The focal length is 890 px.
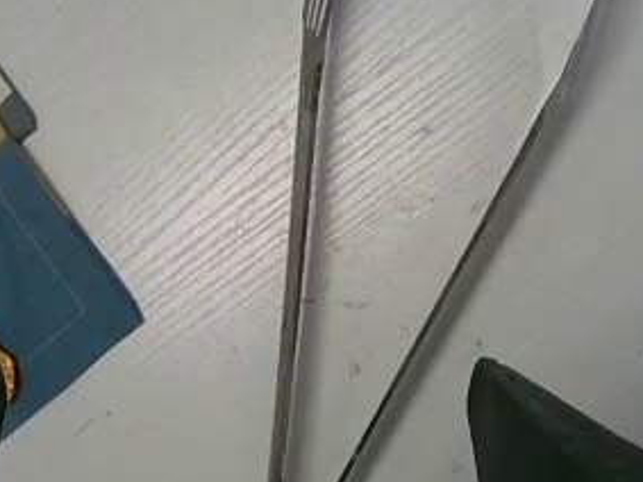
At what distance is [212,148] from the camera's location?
1.268 feet

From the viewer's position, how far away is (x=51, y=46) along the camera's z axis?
15.85 inches

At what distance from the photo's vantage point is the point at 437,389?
36.4 centimetres

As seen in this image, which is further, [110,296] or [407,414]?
[110,296]

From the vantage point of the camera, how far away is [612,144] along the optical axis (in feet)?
1.156

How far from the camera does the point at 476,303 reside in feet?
1.187

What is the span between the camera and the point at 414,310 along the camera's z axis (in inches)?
14.44

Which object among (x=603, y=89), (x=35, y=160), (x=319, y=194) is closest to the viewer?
(x=603, y=89)

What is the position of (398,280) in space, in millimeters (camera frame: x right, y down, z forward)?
(31, 17, 368)

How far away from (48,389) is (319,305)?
133 mm

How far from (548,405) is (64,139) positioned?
1.053 feet

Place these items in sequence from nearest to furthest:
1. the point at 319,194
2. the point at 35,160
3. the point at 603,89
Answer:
the point at 603,89, the point at 319,194, the point at 35,160

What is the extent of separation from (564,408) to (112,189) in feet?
1.001

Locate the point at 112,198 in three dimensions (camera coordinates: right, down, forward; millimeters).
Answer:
(-94, -19, 396)

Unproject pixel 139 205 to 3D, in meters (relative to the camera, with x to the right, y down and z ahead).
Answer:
(-0.081, -0.015, 0.393)

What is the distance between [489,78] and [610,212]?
2.79 inches

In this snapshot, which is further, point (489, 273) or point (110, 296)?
point (110, 296)

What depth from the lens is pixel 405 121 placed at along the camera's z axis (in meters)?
0.369

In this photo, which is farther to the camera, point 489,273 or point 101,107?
point 101,107

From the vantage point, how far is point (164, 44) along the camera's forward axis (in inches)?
15.42

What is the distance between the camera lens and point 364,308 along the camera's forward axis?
1.218 ft

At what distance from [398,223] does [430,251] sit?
0.017 metres

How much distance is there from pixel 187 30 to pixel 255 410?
16.7 centimetres
